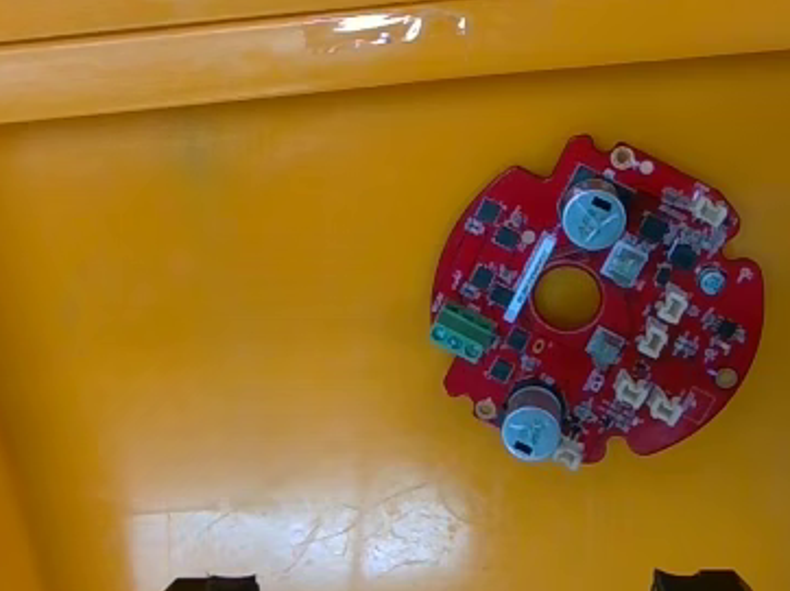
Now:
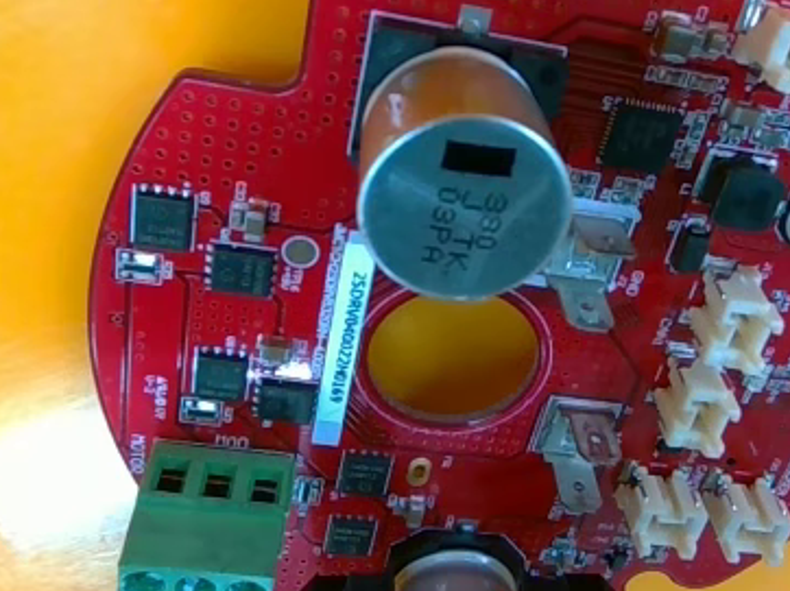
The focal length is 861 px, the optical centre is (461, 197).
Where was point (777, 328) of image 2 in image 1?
[688, 312]
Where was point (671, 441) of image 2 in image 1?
[643, 354]
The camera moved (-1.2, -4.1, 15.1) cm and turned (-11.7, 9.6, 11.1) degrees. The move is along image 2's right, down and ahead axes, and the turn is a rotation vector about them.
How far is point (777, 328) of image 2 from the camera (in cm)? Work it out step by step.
Match in image 1: (688, 312)
Lens distortion: small
Corrected for the turn = (688, 312) rotated by (11.7, -9.6, -11.1) degrees = (539, 105)
Parallax in x = 539 - 777 = -238 px
Pixels from centre = 539 - 461 = 78 px
Depth = (focal length * move right - pixels from centre * move ahead) / parallax = (861 * (-1.2) - 78 * 15.1) / (-238) = (-1033.2 - 1177.8) / (-238) = -2211 / (-238) = 9.3 cm
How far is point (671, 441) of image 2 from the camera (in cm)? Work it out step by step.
Match in image 1: (643, 354)
Lens distortion: small
Corrected for the turn = (643, 354) rotated by (11.7, -9.6, -11.1) degrees = (504, 153)
Parallax in y = 153 - 441 = -288 px
Pixels from centre = 153 - 197 = -44 px
Depth = (focal length * move down - pixels from centre * move ahead) / parallax = (861 * (-4.1) - (-44) * 15.1) / (-288) = (-3530.1 - (-664.4)) / (-288) = -2865.7 / (-288) = 10.0 cm
